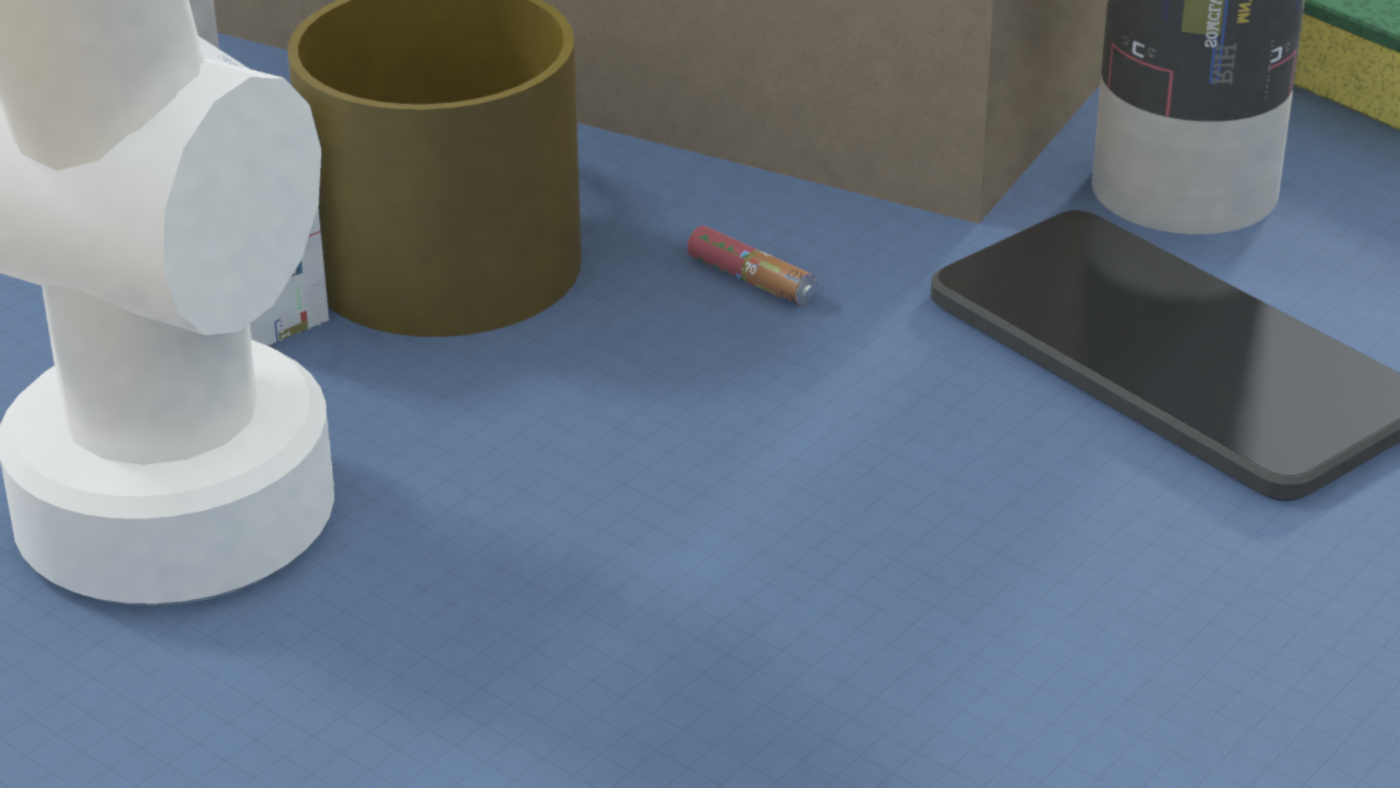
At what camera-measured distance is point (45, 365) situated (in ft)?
2.593

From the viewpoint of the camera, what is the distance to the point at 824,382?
0.781 m

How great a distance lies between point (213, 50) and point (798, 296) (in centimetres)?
18.8

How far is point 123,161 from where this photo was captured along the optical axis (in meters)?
0.632

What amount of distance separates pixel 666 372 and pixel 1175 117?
0.180 m

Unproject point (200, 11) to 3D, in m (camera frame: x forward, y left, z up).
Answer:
(0.876, 0.162, 0.124)

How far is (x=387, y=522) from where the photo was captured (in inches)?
28.57

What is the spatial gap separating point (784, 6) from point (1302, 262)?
0.591ft

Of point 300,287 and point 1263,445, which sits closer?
point 1263,445

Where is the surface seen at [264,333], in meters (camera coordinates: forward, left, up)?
(0.794, 0.128, 0.018)

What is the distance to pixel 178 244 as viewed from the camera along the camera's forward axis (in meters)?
0.635

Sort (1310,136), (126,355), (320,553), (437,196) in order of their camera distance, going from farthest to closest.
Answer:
(1310,136) > (437,196) > (320,553) > (126,355)

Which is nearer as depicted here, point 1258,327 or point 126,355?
point 126,355

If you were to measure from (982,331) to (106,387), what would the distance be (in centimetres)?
26.4

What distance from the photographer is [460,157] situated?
77.0cm

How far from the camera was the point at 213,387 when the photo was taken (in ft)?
2.245

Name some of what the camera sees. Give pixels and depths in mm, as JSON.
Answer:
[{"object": "phone", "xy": [1179, 352], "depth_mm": 778}, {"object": "mug", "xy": [443, 174], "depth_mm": 772}]

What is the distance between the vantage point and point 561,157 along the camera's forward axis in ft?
2.612
